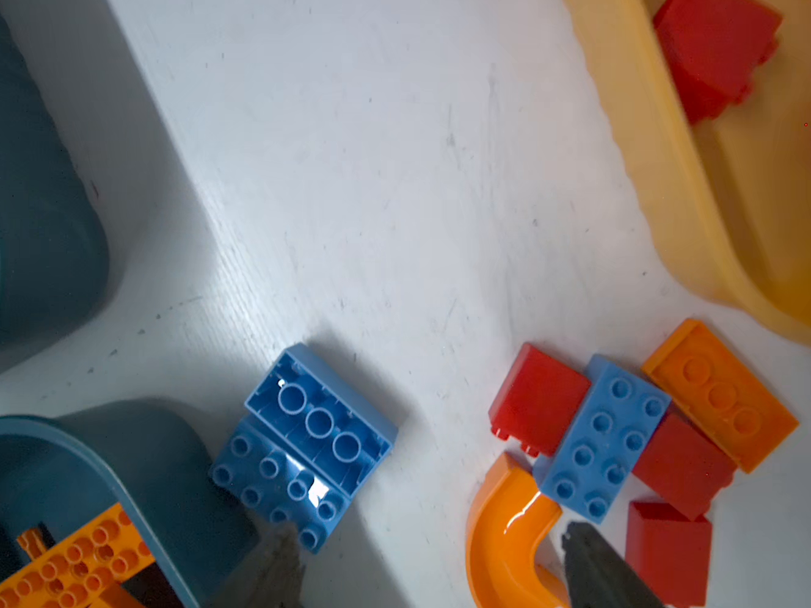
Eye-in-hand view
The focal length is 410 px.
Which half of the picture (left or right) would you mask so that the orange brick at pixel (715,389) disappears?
right

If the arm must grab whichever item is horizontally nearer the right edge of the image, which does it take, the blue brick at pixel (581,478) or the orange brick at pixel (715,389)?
the orange brick

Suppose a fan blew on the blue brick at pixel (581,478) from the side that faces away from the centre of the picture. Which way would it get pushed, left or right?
left

